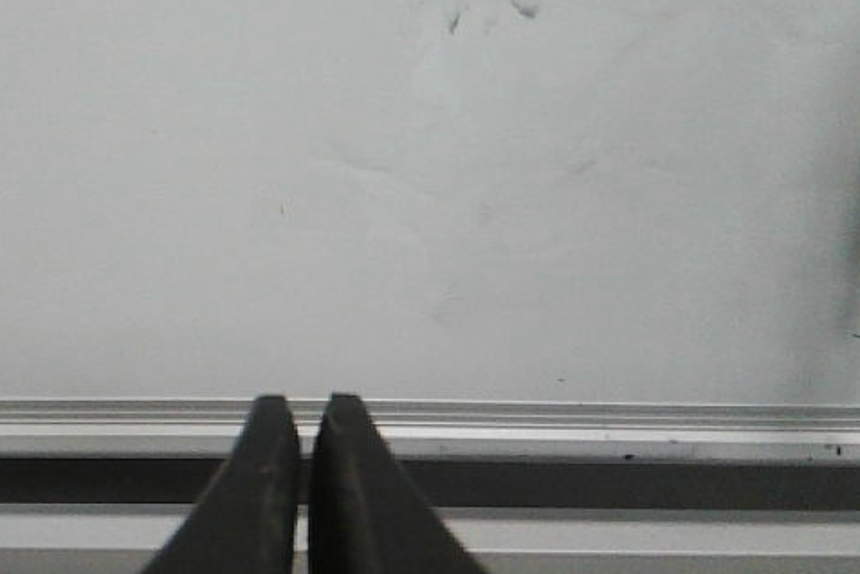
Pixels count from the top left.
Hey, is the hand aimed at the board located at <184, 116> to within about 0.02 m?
No
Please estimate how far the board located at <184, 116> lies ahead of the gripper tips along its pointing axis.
Around 134 mm
